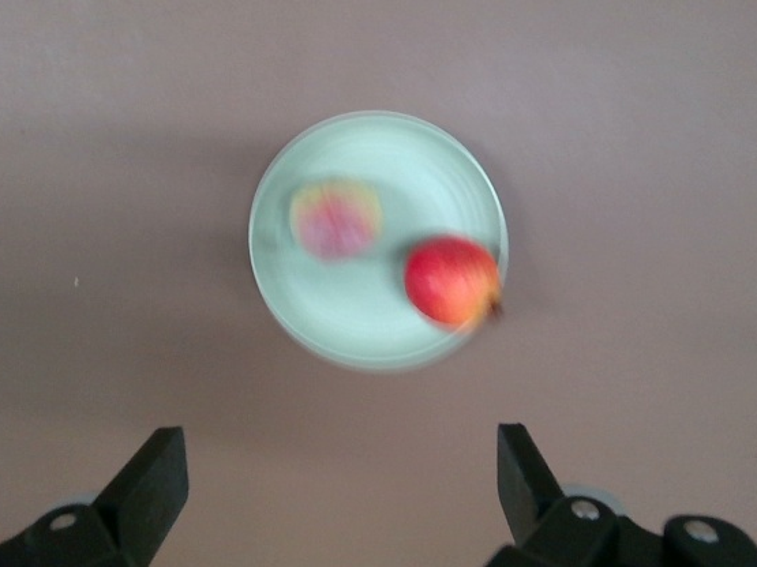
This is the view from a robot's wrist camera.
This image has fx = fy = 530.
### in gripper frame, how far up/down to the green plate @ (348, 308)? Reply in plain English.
It's 41 millimetres down in the gripper's frame.

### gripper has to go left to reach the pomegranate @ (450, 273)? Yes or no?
No

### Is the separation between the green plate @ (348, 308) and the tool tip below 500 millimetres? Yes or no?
Yes

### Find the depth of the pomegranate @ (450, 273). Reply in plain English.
Around 424 millimetres.

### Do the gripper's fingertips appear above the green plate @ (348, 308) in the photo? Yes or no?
No.

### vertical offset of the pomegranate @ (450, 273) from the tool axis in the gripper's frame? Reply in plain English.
4 millimetres up relative to the gripper axis.

